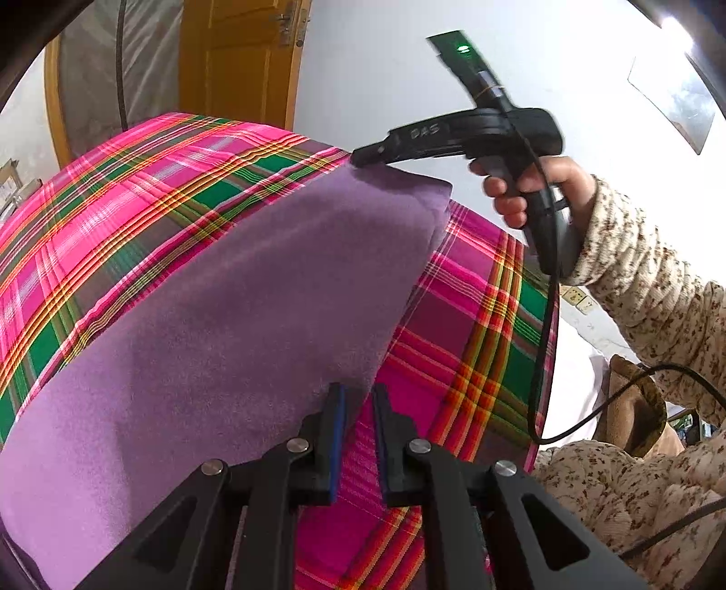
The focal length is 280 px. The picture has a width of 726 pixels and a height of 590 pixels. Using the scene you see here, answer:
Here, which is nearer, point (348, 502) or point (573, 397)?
point (348, 502)

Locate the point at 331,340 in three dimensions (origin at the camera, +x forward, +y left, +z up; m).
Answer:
(0.148, 0.015, -0.011)

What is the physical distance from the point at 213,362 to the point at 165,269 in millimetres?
88

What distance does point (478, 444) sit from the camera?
133 millimetres

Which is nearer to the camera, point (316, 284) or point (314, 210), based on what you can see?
point (316, 284)

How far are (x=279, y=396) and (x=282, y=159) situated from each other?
254 millimetres

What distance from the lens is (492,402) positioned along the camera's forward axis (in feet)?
0.486

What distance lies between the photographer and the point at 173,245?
168 millimetres

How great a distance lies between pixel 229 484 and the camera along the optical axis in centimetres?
6.2

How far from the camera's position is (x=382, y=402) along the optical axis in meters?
0.104

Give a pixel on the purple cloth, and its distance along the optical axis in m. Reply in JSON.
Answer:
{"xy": [236, 295], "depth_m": 0.150}

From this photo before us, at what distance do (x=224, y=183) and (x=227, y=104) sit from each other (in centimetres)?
119.1

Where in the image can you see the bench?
[114,191]

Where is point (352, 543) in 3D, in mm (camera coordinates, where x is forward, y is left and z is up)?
(97, 3, -101)

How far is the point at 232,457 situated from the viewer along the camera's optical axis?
4.19 inches

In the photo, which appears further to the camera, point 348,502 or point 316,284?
point 316,284

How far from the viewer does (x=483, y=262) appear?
21.8 centimetres

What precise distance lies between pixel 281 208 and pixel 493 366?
192 millimetres

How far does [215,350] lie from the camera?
13.0cm
